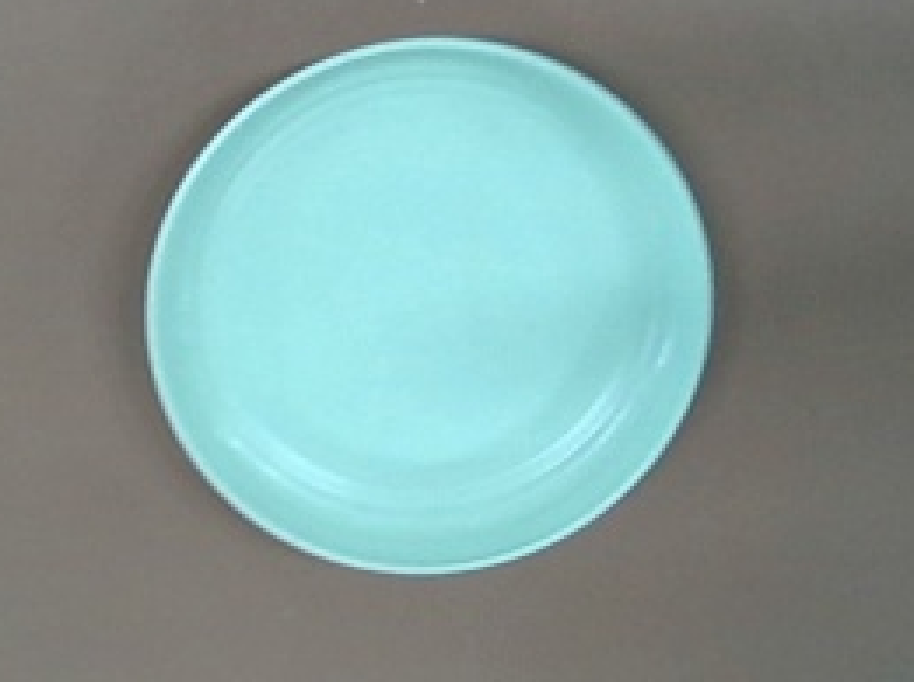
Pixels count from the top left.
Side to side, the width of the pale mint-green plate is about 196 mm.
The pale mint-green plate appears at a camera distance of 497 mm.
